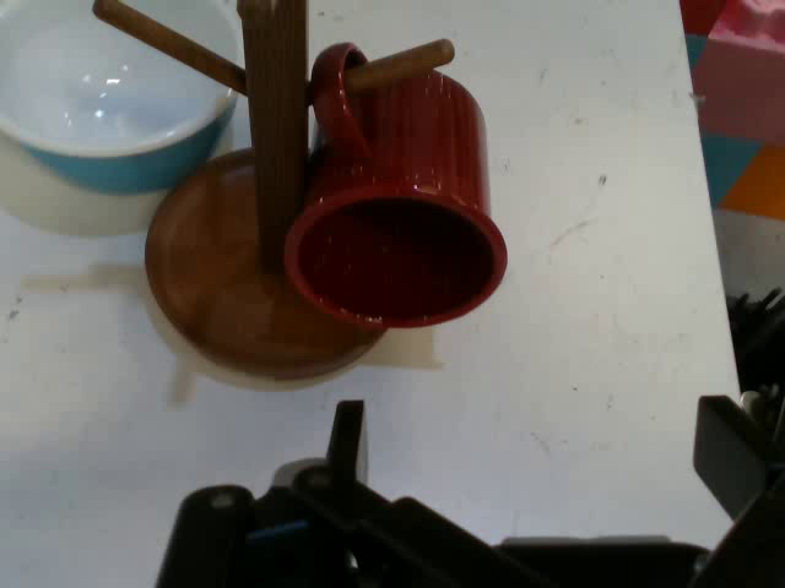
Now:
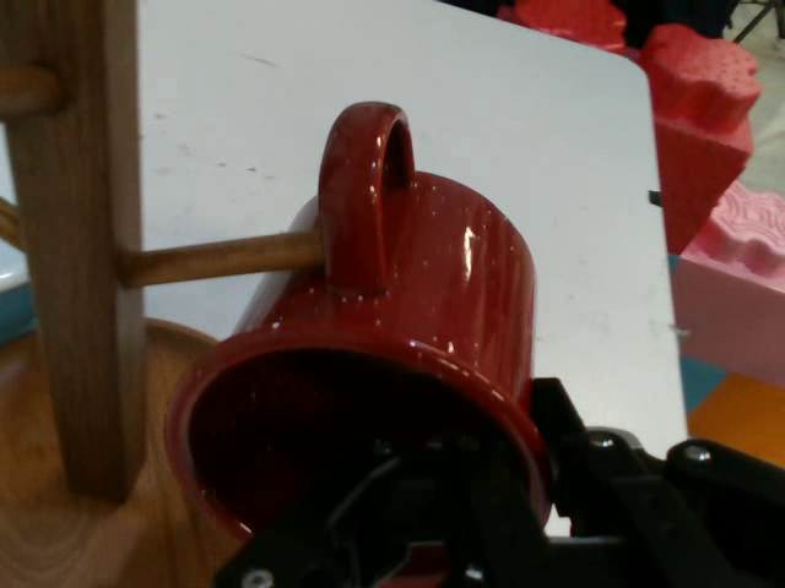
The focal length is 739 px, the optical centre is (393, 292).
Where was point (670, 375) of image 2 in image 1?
[691, 135]
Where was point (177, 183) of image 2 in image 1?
hidden
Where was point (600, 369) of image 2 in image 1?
[632, 138]
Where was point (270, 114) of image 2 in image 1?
out of view
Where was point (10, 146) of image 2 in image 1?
[244, 18]
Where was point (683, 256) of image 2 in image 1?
[710, 36]
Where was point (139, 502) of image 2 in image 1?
hidden
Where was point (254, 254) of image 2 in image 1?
[389, 68]
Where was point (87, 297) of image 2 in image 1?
[285, 114]
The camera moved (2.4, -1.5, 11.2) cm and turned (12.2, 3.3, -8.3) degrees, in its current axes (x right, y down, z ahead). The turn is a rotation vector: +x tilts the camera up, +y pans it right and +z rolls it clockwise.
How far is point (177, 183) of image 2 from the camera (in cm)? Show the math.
Same point in image 1: hidden, so can't triangulate
Estimated depth ≈ 43.4 cm
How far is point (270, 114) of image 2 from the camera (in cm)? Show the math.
Same point in image 1: out of view, so can't triangulate
Estimated depth ≈ 49.7 cm
